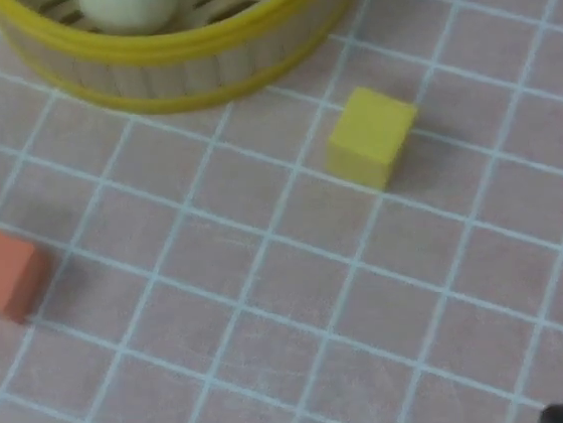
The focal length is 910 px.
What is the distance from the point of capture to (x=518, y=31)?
50.3cm

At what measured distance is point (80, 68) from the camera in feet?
1.533

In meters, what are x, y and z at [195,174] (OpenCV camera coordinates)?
(-0.046, -0.020, 0.483)

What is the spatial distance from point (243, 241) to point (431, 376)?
116 millimetres

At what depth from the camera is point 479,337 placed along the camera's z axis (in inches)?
17.68

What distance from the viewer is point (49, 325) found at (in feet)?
1.510

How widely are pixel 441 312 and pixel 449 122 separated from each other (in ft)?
0.338

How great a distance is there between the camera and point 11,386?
0.451m

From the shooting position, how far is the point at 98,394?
44.8cm

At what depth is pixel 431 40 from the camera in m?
0.504

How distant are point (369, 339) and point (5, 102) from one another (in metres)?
0.236

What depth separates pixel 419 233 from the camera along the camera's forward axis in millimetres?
468

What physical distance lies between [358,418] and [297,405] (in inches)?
1.19

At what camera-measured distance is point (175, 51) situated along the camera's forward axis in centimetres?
45.0

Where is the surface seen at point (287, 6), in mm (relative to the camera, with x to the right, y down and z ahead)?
(3, -100, 450)

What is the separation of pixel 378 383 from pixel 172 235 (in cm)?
13.0

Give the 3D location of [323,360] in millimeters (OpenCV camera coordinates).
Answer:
(21, 73, 449)

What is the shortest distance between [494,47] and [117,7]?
0.662 feet
